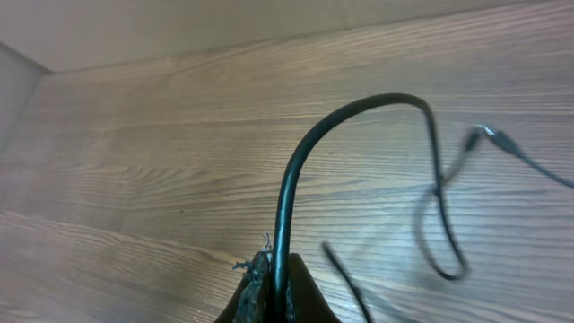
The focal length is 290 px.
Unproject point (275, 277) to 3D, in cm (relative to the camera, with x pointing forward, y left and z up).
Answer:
(7.6, 0.2, -3.1)

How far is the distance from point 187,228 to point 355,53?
383 mm

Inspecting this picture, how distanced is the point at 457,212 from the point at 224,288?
31.5 cm

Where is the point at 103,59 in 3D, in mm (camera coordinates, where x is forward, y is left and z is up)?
(700, 440, 244)

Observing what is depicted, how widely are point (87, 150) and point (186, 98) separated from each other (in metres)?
0.265

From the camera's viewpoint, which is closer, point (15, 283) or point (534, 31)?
point (534, 31)

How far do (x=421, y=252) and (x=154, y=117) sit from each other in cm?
52.6

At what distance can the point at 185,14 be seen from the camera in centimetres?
51.6

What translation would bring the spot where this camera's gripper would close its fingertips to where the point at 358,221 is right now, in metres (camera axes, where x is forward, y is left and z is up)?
(0.275, -0.094, -0.043)

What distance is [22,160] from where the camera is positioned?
714 millimetres

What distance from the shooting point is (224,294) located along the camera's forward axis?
1.318ft

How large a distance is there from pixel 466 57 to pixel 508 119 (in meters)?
0.102

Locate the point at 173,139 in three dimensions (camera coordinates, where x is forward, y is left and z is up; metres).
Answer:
(0.541, 0.207, 0.038)

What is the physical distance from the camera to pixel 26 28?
639 millimetres

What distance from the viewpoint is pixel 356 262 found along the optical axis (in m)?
0.353

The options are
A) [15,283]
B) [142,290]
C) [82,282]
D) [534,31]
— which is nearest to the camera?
[534,31]

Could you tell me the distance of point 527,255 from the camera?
0.295m

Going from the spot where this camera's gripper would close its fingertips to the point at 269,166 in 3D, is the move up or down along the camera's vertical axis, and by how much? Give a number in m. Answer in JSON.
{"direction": "up", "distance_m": 0.025}

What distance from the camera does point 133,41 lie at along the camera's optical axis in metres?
0.615

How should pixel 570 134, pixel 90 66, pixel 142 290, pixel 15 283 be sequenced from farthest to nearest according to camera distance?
pixel 90 66
pixel 15 283
pixel 142 290
pixel 570 134

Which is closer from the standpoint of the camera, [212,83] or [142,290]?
[142,290]

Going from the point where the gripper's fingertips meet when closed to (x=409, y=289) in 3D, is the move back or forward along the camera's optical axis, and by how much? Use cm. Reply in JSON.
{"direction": "forward", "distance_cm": 22.9}

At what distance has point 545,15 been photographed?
0.369 meters

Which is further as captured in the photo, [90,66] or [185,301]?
[90,66]

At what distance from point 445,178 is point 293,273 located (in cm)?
33.3

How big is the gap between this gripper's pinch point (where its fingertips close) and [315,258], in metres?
0.296

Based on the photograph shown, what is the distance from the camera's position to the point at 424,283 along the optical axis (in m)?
0.320
